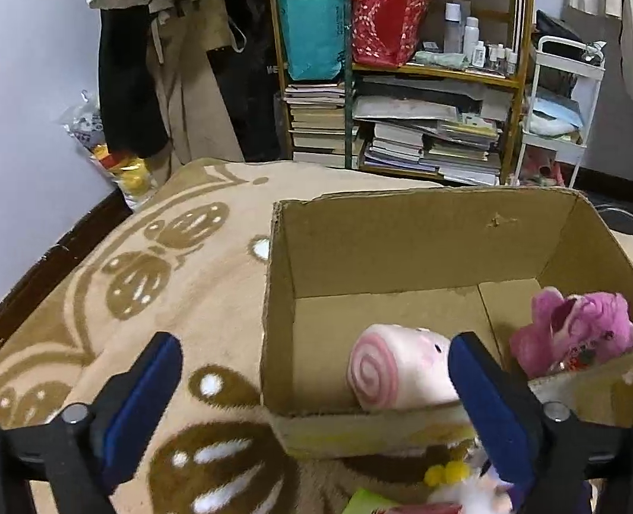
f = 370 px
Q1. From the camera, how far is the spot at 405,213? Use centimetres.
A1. 25.0 cm

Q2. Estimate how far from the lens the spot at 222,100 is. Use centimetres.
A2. 101.3 cm

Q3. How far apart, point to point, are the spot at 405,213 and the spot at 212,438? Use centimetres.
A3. 21.3 cm

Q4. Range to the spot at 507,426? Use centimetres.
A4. 6.9 cm

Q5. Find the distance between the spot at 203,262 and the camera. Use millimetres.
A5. 372 mm

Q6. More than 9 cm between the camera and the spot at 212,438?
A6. yes

